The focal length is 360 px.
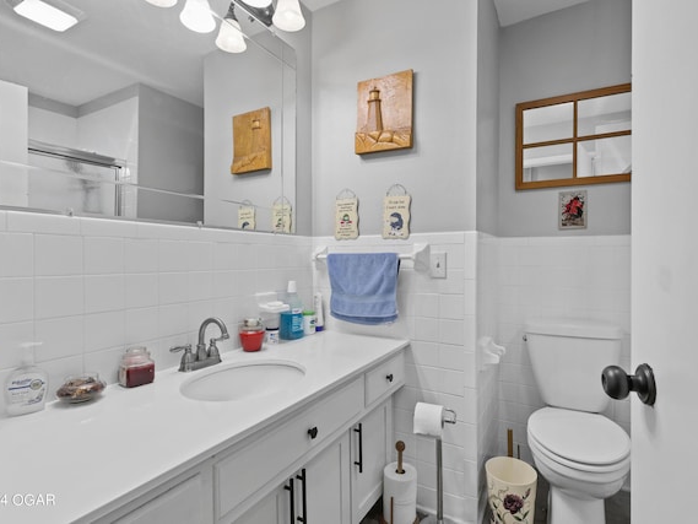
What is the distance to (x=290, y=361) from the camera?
1.27 m

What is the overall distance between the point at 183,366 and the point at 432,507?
1235 millimetres

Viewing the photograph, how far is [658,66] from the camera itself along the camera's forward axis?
20.5 inches

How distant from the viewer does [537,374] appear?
1775mm

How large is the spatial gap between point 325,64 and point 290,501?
6.29ft

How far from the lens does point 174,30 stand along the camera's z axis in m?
1.28

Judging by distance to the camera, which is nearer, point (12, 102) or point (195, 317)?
point (12, 102)

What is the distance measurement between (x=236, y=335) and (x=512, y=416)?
61.4 inches

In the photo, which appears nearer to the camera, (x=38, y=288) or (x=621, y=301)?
(x=38, y=288)

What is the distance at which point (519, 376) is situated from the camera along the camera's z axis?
1.93 meters

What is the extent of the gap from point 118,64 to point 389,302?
1.28 m

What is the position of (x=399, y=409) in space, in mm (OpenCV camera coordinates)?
(234, 679, 1635)

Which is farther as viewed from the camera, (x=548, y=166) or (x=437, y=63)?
(x=548, y=166)

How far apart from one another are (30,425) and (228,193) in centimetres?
94

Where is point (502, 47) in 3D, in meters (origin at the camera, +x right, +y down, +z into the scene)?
(0.87, -1.22, 2.00)

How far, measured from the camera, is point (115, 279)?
3.43 feet

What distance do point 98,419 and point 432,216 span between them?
4.39 feet

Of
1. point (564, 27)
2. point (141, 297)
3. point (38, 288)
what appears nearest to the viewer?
point (38, 288)

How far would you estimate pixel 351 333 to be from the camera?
5.77ft

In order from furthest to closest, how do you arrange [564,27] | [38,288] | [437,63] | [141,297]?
[564,27], [437,63], [141,297], [38,288]

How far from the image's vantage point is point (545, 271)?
1885 millimetres

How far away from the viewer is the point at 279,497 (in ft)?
3.29

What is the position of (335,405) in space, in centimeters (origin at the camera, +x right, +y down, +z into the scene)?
(-4, 44, 110)
